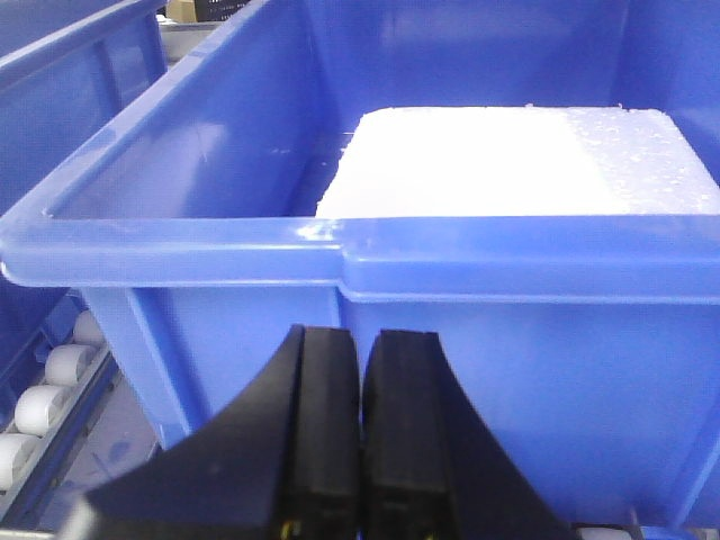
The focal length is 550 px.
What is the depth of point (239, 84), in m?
0.37
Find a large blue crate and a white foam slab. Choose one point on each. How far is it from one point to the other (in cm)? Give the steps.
Large blue crate: at (338, 259), depth ≈ 15.6 cm
White foam slab: at (518, 163), depth ≈ 38.4 cm
Offset across the image ≈ 13.5 cm
Depth offset = 38.4 − 15.6 = 22.8 cm
Straight-line distance = √(offset across the image² + depth offset²) = √(13.5² + 22.8²) = 26.5 cm
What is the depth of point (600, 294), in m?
0.15
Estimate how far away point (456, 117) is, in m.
0.46
